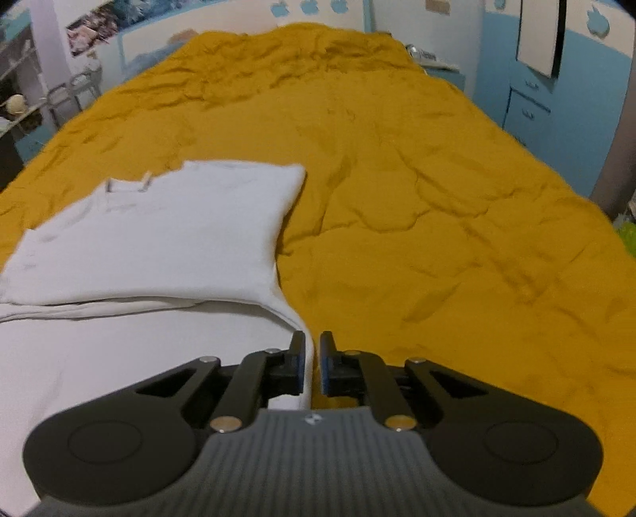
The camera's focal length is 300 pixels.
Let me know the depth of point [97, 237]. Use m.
Roughly 0.338 m from the viewpoint.
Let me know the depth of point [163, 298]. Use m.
Roughly 0.247 m from the viewpoint.
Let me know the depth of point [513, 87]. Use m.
Roughly 1.218 m from the viewpoint.
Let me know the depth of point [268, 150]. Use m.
Roughly 0.433 m from the viewpoint.
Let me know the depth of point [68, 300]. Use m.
Roughly 0.243 m from the viewpoint.
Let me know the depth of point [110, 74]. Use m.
Roughly 1.334 m from the viewpoint.
